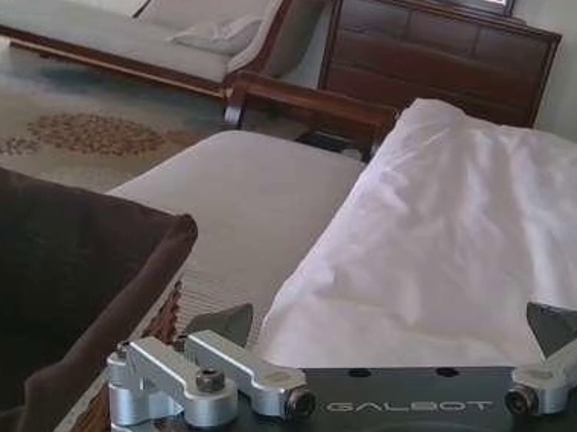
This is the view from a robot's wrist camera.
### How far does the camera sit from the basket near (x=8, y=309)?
~0.67 m

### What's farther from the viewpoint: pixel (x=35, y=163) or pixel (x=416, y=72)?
pixel (x=416, y=72)

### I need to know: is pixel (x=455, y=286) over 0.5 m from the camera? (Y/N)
Y

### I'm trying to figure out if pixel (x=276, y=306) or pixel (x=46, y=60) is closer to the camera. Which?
pixel (x=276, y=306)

